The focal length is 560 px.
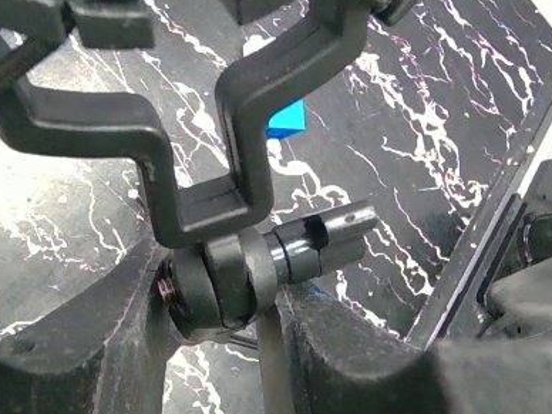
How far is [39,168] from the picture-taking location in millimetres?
351

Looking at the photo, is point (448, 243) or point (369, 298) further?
point (448, 243)

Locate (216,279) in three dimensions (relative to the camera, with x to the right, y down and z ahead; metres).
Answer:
(-0.012, 0.014, 0.110)

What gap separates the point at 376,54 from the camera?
0.523m

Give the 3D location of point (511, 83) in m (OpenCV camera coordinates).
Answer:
(0.254, -0.135, 0.623)

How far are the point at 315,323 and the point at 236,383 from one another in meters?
0.339

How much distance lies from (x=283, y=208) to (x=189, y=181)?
82 mm

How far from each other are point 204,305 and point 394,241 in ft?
1.341

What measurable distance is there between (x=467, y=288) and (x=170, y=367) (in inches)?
11.94

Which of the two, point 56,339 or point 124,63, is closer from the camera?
point 56,339

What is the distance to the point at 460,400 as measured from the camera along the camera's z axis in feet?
0.112

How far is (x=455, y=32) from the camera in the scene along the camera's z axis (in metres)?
0.586

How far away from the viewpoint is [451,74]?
57.4 centimetres

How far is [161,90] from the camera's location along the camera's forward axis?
0.405 metres

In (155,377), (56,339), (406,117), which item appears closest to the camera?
(56,339)

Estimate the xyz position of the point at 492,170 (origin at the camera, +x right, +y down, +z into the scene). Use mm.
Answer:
(219, -38, 587)

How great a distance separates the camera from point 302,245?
0.109m

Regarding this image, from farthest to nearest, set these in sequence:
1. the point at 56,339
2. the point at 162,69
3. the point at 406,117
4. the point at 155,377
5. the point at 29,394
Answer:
1. the point at 406,117
2. the point at 162,69
3. the point at 155,377
4. the point at 56,339
5. the point at 29,394

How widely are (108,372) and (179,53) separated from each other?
382 millimetres

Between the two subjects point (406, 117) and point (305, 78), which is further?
point (406, 117)

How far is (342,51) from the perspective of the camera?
0.079 metres

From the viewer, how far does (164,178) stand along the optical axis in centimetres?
9.0

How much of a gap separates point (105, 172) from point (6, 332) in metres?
0.120
